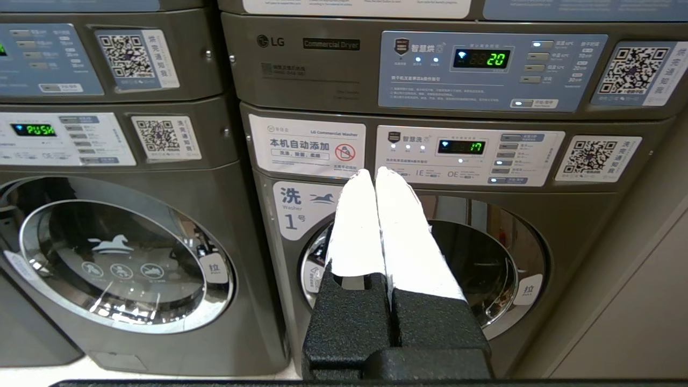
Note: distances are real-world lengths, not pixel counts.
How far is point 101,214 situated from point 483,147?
763 mm

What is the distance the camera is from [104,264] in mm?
831

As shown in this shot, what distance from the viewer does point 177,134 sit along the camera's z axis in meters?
0.601

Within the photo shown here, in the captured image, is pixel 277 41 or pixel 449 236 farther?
pixel 449 236

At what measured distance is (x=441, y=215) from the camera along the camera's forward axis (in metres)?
0.644

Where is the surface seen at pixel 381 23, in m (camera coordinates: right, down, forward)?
(0.046, -0.215, 0.441)

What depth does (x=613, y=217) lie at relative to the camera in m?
0.712

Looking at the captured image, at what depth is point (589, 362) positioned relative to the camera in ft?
3.052

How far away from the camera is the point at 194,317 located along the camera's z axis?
3.062 ft

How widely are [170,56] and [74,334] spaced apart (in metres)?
0.980

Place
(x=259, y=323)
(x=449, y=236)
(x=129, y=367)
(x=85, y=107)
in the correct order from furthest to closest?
(x=129, y=367), (x=259, y=323), (x=449, y=236), (x=85, y=107)

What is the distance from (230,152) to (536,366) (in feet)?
3.343

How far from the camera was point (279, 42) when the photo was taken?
47.5 cm

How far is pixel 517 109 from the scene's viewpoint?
49.6 cm

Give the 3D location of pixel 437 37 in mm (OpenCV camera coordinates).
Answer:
(116, -198, 443)

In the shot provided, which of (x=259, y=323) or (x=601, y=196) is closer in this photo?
(x=601, y=196)

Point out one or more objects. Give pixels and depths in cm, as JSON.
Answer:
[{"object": "dryer", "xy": [332, 70], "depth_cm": 48.7}]

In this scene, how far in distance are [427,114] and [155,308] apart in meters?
0.867
